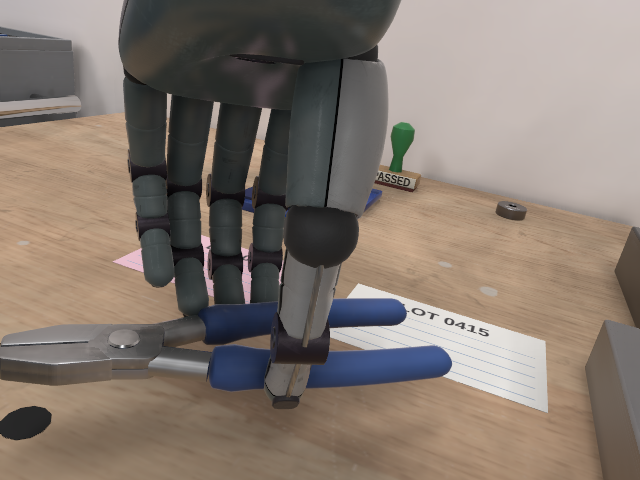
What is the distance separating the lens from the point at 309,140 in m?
0.14

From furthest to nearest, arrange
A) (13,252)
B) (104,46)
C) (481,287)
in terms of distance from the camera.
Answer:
(104,46) → (481,287) → (13,252)

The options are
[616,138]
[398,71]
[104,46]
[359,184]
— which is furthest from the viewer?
[104,46]

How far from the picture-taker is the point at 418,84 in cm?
65.3

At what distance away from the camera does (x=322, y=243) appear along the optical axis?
0.14 metres

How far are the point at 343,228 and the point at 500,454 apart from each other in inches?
5.90

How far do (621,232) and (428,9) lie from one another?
1.137 ft

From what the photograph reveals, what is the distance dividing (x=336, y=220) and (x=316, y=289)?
0.02 m

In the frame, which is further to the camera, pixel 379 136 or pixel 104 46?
pixel 104 46

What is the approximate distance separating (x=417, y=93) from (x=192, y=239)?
50.5 cm

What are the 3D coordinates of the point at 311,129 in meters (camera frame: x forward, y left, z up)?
(0.142, 0.002, 0.031)

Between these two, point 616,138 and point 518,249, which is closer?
point 518,249

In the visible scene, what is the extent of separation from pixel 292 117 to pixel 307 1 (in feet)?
0.14

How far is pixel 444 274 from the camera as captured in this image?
40.0 cm

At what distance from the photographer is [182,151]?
0.21 meters

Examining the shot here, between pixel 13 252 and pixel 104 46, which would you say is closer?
pixel 13 252

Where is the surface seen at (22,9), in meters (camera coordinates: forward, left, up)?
(0.851, 0.497, 0.385)

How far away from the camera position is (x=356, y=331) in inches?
11.96

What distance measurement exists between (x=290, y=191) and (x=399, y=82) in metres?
0.56

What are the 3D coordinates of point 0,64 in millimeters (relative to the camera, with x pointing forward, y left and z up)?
(708, 444, 244)

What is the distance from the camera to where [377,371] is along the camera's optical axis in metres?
0.20

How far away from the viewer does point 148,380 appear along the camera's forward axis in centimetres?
23.9

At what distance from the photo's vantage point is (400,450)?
0.22m
